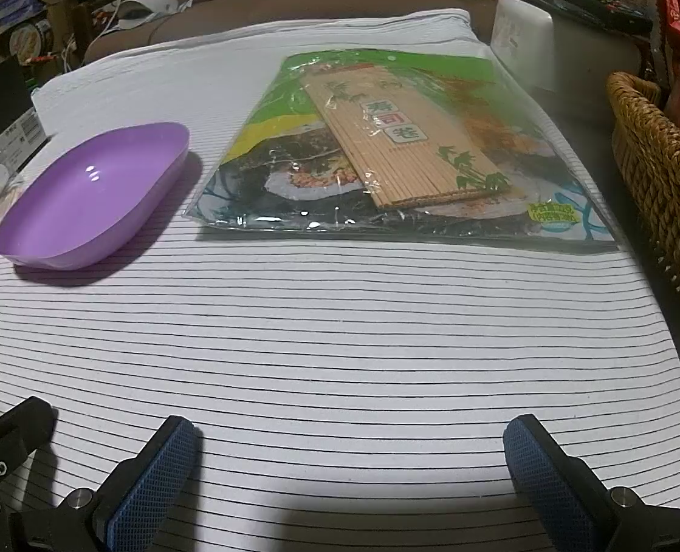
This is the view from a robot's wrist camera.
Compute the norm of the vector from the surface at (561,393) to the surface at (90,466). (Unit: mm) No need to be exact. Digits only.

171

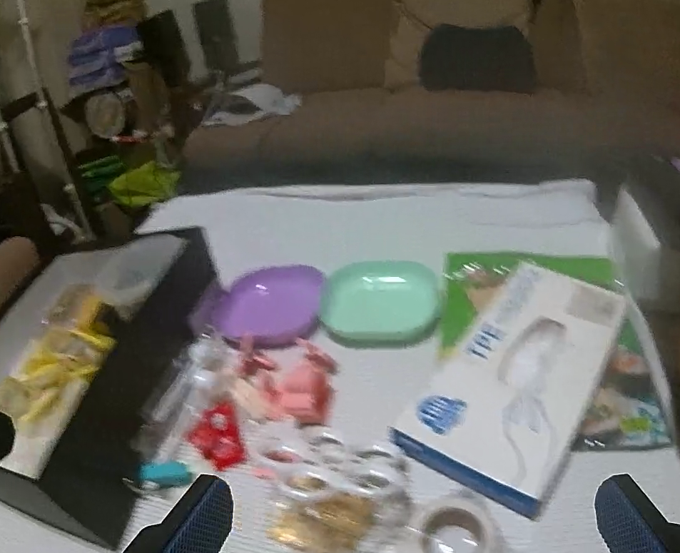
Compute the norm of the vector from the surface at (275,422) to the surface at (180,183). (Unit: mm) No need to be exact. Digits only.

1277

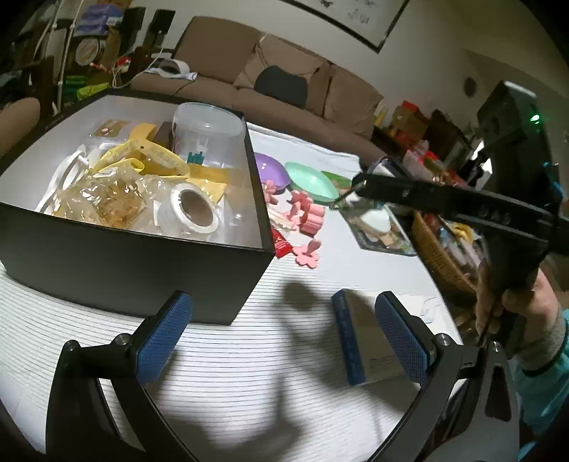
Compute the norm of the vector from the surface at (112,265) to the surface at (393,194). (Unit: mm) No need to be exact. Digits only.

186

